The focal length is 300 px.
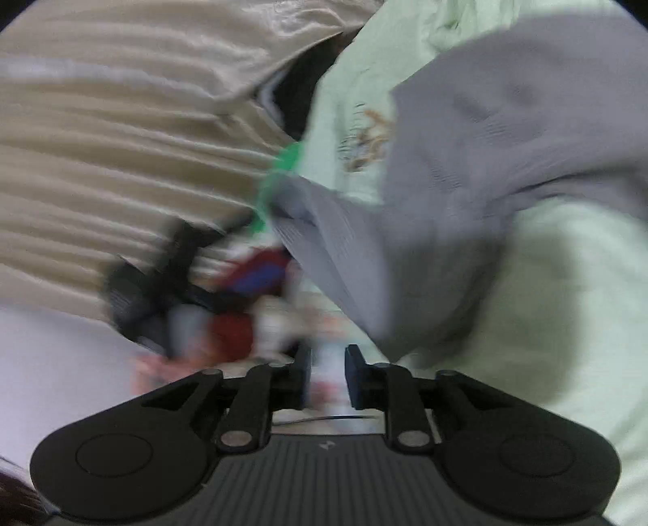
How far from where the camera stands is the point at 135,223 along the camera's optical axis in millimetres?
914

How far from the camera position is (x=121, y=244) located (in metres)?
0.935

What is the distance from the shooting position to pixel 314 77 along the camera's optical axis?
2.344ft

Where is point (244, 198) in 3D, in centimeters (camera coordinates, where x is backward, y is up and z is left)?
(-97.6, 28.3, 27.3)

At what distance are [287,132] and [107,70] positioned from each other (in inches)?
26.39

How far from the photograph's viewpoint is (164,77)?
67.7cm

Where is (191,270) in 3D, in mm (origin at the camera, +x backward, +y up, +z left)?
(-227, 10, 107)

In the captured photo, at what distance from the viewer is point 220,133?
84.9 centimetres

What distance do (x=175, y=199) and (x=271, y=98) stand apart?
0.462 m

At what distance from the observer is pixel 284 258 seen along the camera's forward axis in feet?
1.975

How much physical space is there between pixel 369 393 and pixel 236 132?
971 millimetres

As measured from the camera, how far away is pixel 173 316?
22.8 centimetres

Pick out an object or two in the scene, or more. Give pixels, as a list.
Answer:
- green shirt (567, 304)
- grey garment (445, 182)

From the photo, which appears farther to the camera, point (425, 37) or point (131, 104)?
point (131, 104)

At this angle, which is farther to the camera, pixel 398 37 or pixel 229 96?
pixel 229 96

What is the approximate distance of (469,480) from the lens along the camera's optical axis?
0.042 meters

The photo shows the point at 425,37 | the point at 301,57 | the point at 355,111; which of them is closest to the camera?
the point at 425,37

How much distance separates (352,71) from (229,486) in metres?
0.683
